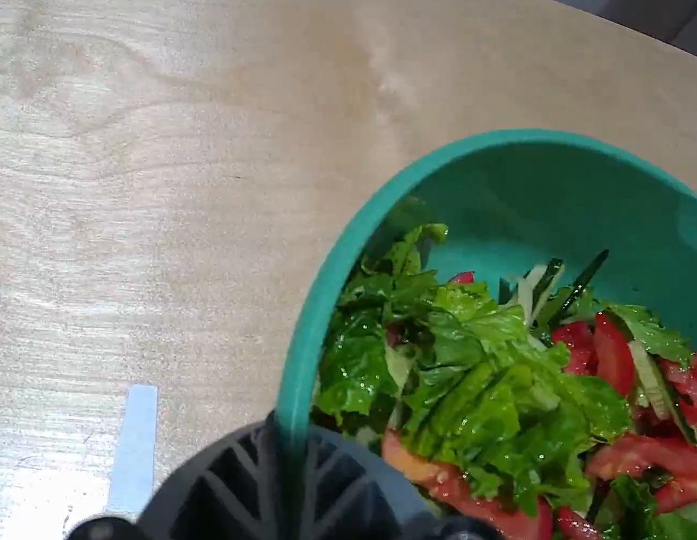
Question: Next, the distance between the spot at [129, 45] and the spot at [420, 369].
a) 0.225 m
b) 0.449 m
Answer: a

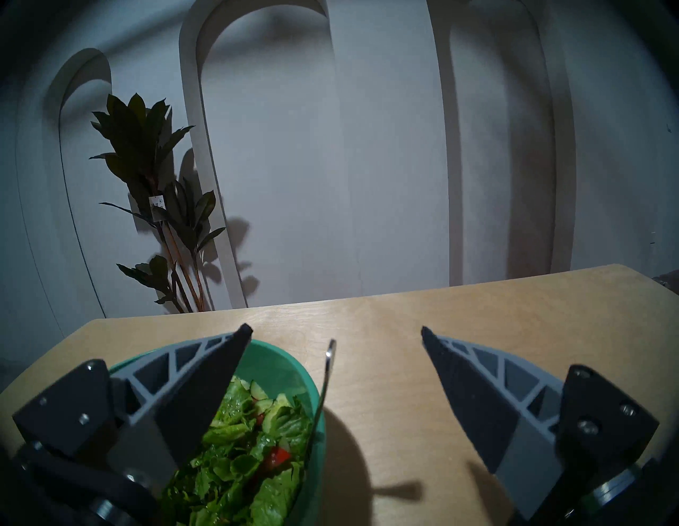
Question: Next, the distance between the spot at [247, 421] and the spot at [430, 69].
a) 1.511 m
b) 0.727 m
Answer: a

